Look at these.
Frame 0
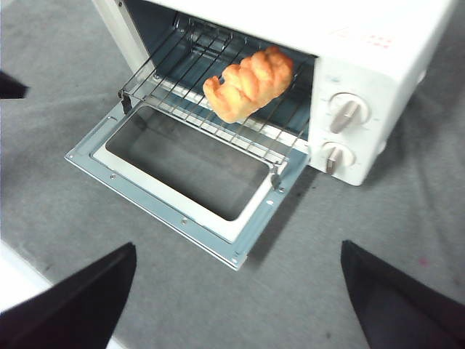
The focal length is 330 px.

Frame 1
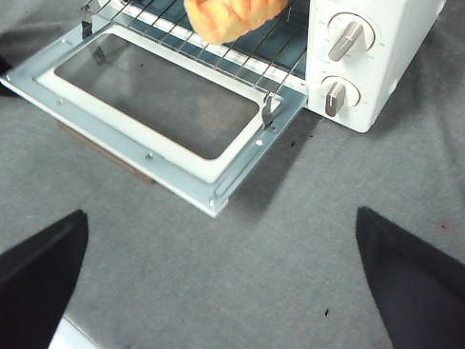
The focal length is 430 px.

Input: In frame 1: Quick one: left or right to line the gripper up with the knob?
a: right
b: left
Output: a: right
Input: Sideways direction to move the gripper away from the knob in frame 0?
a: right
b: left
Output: b: left
